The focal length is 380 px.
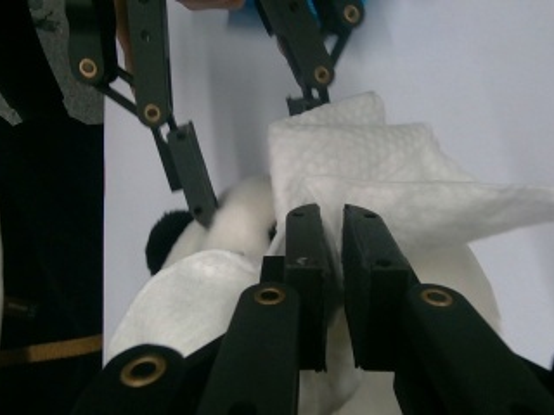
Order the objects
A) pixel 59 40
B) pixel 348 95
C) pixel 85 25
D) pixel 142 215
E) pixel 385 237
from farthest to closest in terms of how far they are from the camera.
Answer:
pixel 59 40 > pixel 348 95 > pixel 142 215 > pixel 85 25 > pixel 385 237

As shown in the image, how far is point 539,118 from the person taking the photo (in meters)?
0.25

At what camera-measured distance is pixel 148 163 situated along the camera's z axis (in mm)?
242

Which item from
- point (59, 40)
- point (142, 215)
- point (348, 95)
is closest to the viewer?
point (142, 215)

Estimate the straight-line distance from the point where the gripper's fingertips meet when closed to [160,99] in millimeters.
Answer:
71

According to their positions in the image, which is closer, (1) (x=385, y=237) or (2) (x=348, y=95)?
(1) (x=385, y=237)

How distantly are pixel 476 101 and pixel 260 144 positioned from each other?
0.15 m

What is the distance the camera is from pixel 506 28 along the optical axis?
282mm

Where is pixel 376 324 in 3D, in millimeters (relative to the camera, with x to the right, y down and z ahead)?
(19, 23, 72)

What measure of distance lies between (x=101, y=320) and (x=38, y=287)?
5.4cm

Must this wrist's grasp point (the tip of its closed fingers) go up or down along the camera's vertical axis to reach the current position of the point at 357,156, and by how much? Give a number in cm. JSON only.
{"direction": "up", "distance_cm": 2.0}

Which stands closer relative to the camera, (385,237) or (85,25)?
(385,237)

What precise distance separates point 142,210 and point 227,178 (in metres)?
0.05

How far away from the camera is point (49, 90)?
0.46 meters

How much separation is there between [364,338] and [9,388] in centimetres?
30.6

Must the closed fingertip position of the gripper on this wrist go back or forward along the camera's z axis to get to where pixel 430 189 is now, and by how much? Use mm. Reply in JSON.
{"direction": "back", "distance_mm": 24}

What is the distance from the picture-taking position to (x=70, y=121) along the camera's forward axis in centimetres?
36.7

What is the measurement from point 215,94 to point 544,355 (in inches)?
9.99

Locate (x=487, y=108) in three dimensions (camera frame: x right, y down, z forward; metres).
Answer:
(0.147, -0.070, 0.255)

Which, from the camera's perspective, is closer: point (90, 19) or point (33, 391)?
point (90, 19)

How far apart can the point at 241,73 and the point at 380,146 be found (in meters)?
0.19

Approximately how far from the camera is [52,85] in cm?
46.6

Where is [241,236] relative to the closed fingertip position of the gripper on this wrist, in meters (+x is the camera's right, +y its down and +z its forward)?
(-0.025, 0.002, 0.008)

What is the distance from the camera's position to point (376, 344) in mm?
73

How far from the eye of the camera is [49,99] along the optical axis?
47.1 centimetres

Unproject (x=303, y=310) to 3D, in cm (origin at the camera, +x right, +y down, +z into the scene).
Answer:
(0.5, 2.0, 7.3)

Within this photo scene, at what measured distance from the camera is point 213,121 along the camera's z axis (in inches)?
9.96
